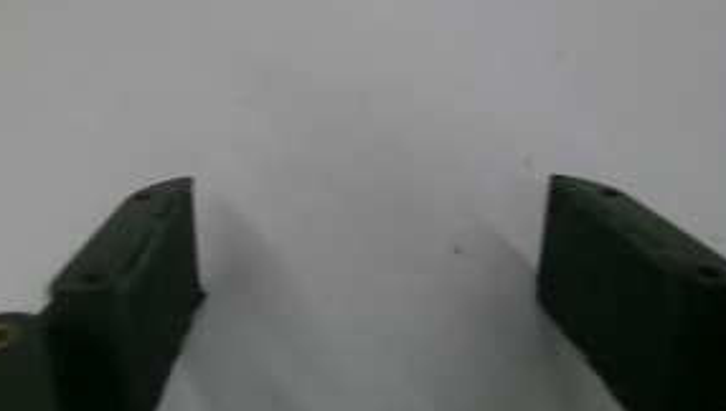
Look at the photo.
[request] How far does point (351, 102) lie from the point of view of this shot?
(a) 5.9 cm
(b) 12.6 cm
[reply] b
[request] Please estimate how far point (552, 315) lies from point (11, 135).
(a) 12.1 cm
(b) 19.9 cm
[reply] a
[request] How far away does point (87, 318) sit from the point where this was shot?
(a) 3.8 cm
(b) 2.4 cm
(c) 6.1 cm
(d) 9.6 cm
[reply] c
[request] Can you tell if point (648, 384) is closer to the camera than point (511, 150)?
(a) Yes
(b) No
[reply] a
